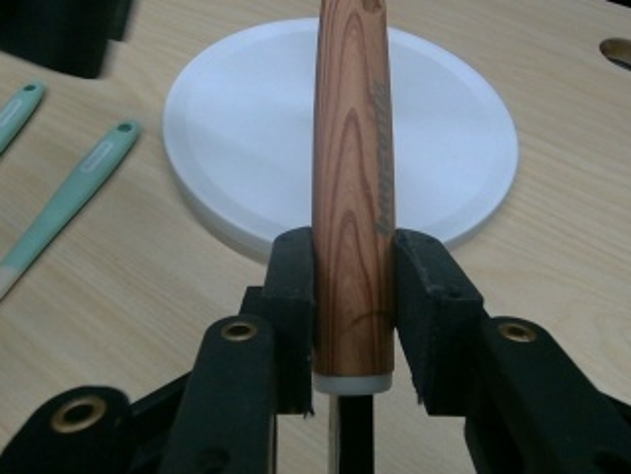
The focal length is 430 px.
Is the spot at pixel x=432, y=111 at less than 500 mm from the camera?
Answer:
Yes.
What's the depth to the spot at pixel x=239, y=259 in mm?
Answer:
207 mm.
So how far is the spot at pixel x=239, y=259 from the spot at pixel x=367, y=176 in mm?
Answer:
129 mm.
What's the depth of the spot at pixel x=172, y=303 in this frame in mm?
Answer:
191 mm.
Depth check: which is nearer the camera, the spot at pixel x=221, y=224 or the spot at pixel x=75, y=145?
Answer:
The spot at pixel x=221, y=224.
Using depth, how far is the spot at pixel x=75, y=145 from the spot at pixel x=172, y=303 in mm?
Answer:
120 mm.
